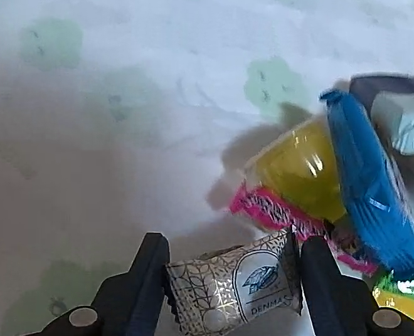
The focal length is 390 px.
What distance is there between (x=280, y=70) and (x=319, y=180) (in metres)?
0.120

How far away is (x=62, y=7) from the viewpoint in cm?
26.9

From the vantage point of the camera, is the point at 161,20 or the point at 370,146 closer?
the point at 370,146

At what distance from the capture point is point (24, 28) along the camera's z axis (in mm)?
243

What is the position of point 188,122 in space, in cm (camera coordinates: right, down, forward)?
(-1.0, -2.4, 20.6)

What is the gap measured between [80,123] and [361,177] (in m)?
0.138

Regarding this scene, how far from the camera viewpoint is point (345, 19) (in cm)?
33.6

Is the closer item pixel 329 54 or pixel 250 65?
pixel 250 65

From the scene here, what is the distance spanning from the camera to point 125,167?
0.178m

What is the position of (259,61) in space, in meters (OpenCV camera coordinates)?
(0.036, -0.074, 0.259)

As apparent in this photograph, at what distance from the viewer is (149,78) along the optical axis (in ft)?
0.739

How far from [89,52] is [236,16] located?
0.131 m

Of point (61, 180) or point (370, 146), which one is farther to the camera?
point (61, 180)

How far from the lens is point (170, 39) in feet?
0.846

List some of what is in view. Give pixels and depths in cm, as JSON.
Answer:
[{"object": "yellow jelly cup", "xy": [301, 171], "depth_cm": 16.1}, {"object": "small gold-and-white patterned snack packet", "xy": [232, 293], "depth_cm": 11.3}, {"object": "blue packet", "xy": [370, 184], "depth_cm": 12.5}, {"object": "pink wrapper", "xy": [276, 212], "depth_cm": 15.6}]

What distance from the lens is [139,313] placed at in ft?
0.277

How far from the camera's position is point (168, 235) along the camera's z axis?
0.517 ft

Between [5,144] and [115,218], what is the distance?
72 mm
